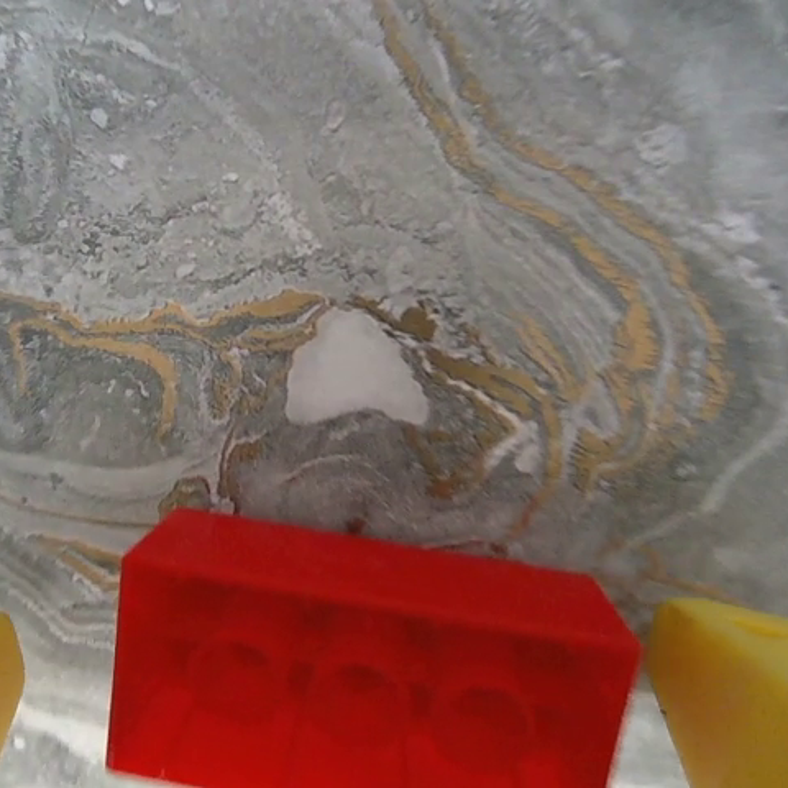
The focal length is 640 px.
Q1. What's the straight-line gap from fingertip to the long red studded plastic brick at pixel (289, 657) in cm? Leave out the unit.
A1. 1.3

